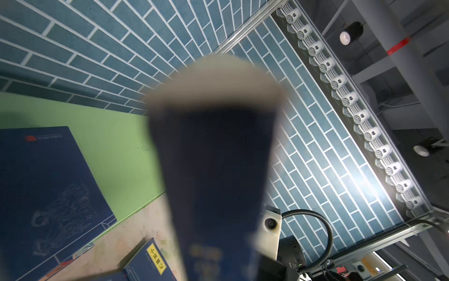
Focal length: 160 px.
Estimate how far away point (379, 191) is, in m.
0.66
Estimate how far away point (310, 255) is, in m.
0.74
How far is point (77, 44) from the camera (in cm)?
36.0
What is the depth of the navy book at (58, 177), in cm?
15.9
